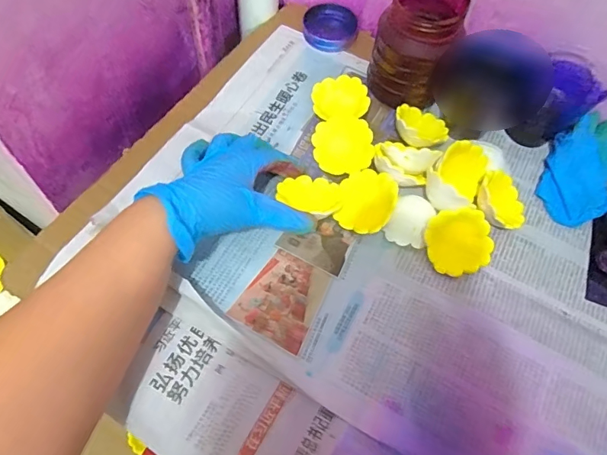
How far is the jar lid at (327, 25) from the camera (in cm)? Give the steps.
Endpoints: (303, 28), (358, 28)
True span ≈ 6.6 cm
Apparent span = 358 − 303 = 55 px
Focal length ≈ 440 px
Depth = focal length × true span ÷ apparent span = 440 × 6.6 ÷ 55 = 52.8 cm
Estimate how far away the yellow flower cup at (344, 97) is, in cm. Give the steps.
Endpoints: (310, 97), (369, 97)
True span ≈ 6.2 cm
Apparent span = 369 − 310 = 59 px
Depth = focal length × true span ÷ apparent span = 440 × 6.2 ÷ 59 = 46.2 cm
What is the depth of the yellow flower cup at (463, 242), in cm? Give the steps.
Endpoints: (424, 242), (494, 242)
True span ≈ 6.2 cm
Apparent span = 494 − 424 = 70 px
Depth = focal length × true span ÷ apparent span = 440 × 6.2 ÷ 70 = 39.0 cm
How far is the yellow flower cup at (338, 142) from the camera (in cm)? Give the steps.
Endpoints: (312, 146), (374, 146)
True span ≈ 6.1 cm
Apparent span = 374 − 312 = 62 px
Depth = focal length × true span ÷ apparent span = 440 × 6.1 ÷ 62 = 43.3 cm
